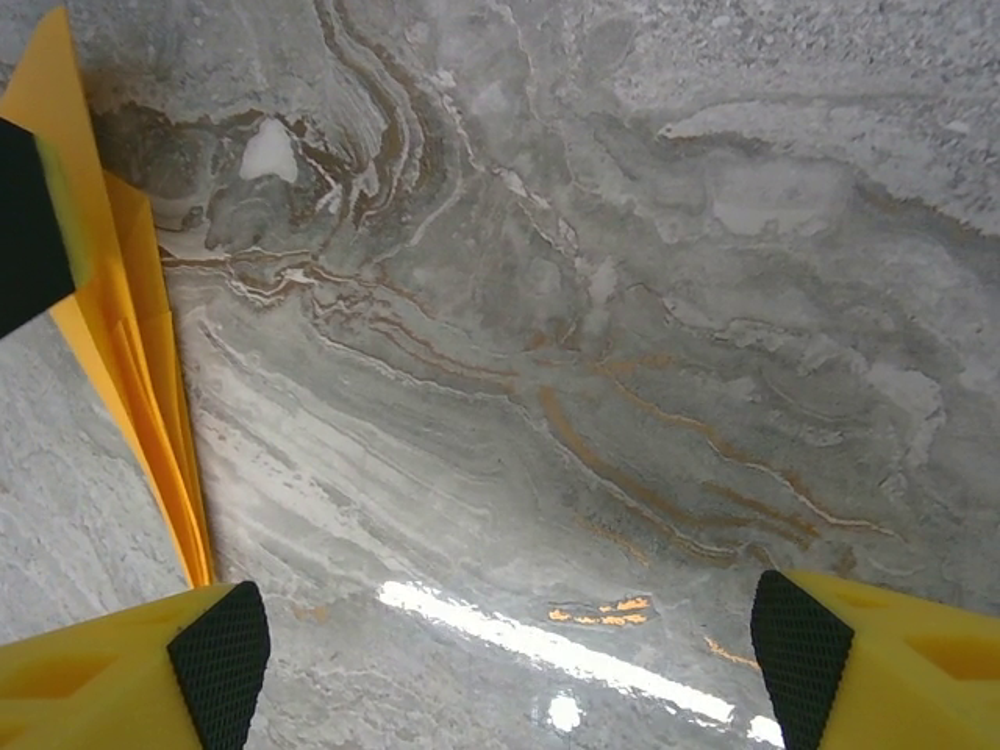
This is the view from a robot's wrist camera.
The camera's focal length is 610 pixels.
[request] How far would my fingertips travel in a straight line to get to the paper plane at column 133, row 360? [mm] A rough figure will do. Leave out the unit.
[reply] 148
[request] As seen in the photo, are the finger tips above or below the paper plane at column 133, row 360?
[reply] below
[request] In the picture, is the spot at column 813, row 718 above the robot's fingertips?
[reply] no
